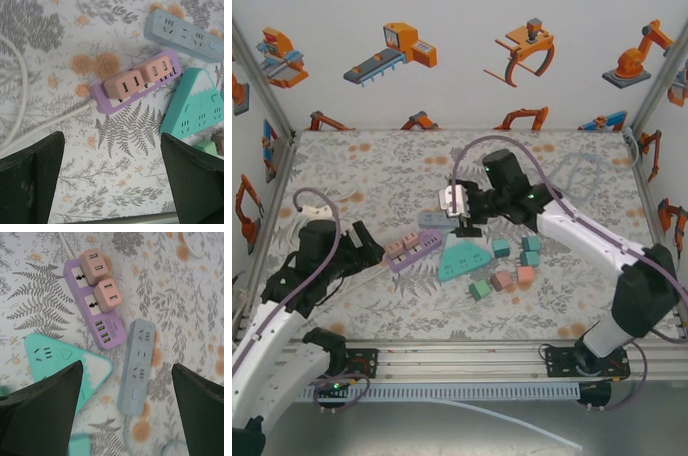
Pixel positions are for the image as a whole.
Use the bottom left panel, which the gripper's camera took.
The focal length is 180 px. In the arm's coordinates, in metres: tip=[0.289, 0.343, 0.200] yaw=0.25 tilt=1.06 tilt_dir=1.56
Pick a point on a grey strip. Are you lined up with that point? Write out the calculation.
Grey strip: at (136, 367)
Where the gripper would land if lowered straight down: (88, 367)
Gap right in the picture ≈ 0.091 m
Gap up in the picture ≈ 0.001 m
Picture right, in the arm's axes = (cos(yaw), sin(yaw)) = (cos(0.25), sin(0.25)) = (0.969, 0.247)
Picture up, in the arm's axes = (-sin(yaw), cos(yaw)) = (-0.247, 0.969)
Move = gap right × picture right + gap up × picture up = 0.091 × (0.969, 0.247) + 0.001 × (-0.247, 0.969) = (0.088, 0.023) m
New position = tip + move = (0.289, 0.343) + (0.088, 0.023) = (0.377, 0.366) m
Distance to move = √(0.088² + 0.023²) = 0.091 m
Lined up (within 0.02 m)? 0.091 ≥ 0.02, so no
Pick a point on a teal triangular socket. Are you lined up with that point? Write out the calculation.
Teal triangular socket: at (58, 358)
Where the gripper would land if lowered straight down: (88, 367)
Gap right in the picture ≈ -0.043 m
Gap up in the picture ≈ 0.013 m
Picture right, in the arm's axes = (cos(yaw), sin(yaw)) = (cos(0.25), sin(0.25)) = (0.969, 0.247)
Picture up, in the arm's axes = (-sin(yaw), cos(yaw)) = (-0.247, 0.969)
Move = gap right × picture right + gap up × picture up = -0.043 × (0.969, 0.247) + 0.013 × (-0.247, 0.969) = (-0.045, 0.002) m
New position = tip + move = (0.289, 0.343) + (-0.045, 0.002) = (0.244, 0.345) m
Distance to move = √((-0.045)² + 0.002²) = 0.045 m
Lined up (within 0.02 m)? 0.045 ≥ 0.02, so no
